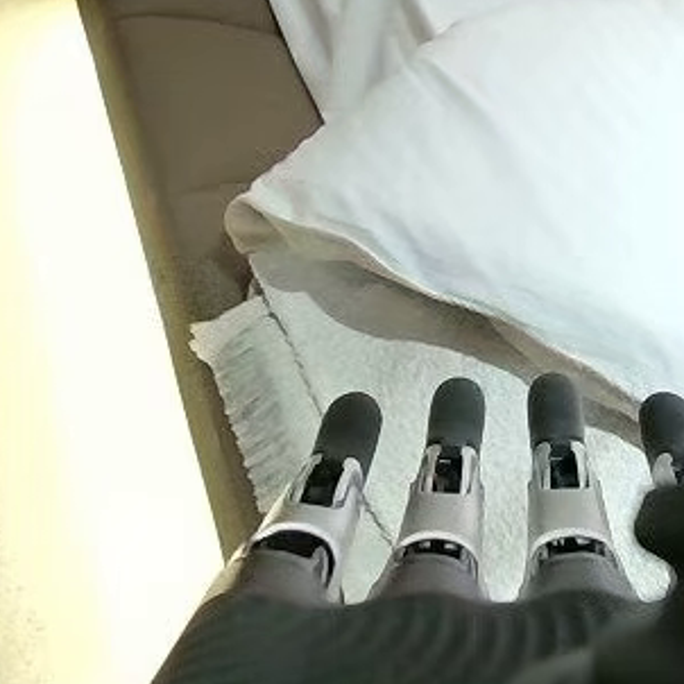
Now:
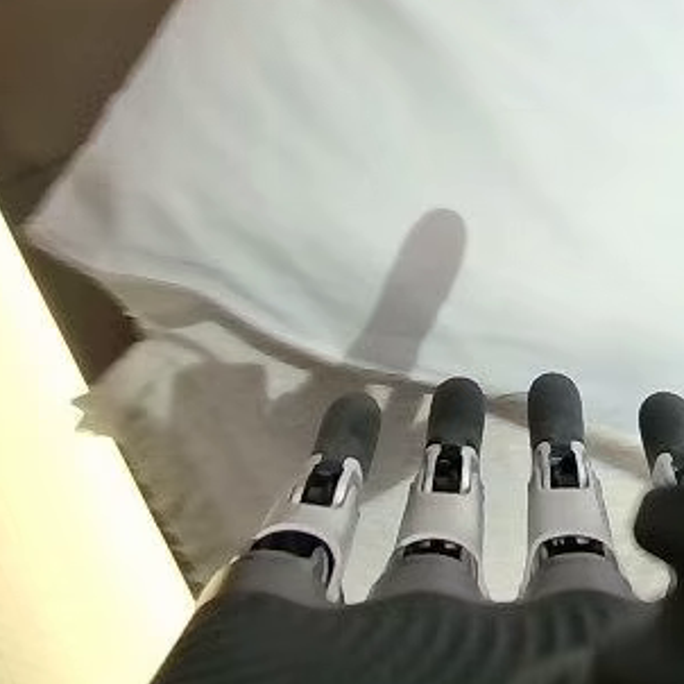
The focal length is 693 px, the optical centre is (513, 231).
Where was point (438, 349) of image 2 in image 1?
[479, 286]
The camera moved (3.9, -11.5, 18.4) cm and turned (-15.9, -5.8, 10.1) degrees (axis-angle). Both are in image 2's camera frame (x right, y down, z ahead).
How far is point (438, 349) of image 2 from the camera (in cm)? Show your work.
Match in image 1: (479, 286)
Lens distortion: small
With the camera's turn undone = (479, 286) rotated by (15.9, 5.8, -10.1) degrees = (542, 92)
Shift in y = 92 - 349 = -257 px
Pixels from centre = 92 - 231 = -139 px
Depth = (focal length * move down - pixels from centre * move ahead) / shift = (693 * (-11.5) - (-139) * 18.4) / (-257) = (-7969.5 - (-2557.6)) / (-257) = -5411.9 / (-257) = 21.1 cm
